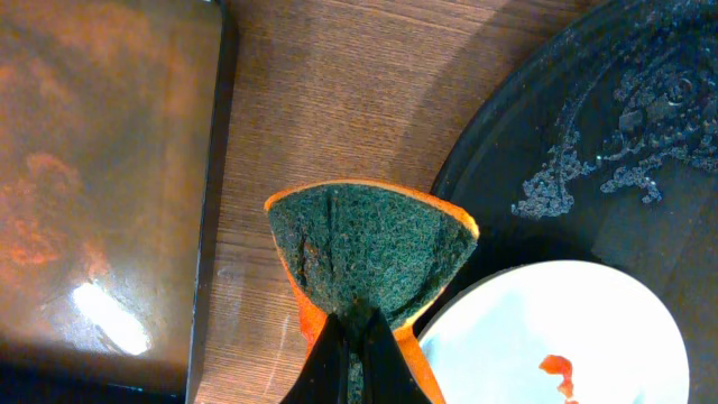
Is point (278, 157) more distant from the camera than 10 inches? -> nope
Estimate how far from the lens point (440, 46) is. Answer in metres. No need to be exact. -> approx. 0.20 metres
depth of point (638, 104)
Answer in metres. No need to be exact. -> approx. 0.20 metres
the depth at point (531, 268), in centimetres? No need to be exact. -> approx. 21 centimetres
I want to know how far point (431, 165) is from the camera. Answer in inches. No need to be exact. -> approx. 9 inches
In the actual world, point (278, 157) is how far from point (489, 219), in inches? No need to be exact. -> approx. 5 inches
